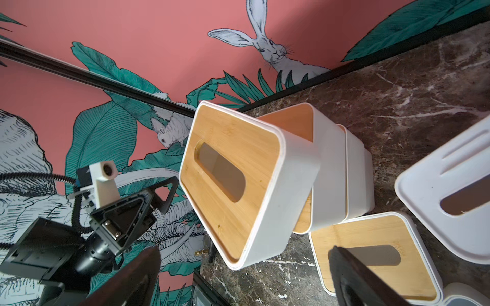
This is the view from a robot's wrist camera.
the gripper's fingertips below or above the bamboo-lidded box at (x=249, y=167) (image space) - below
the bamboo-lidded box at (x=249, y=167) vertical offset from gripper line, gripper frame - up by 0.5 inches
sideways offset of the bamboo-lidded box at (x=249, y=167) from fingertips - right by 0.2 inches
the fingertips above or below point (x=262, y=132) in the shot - below
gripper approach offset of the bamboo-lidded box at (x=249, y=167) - 2.7 inches
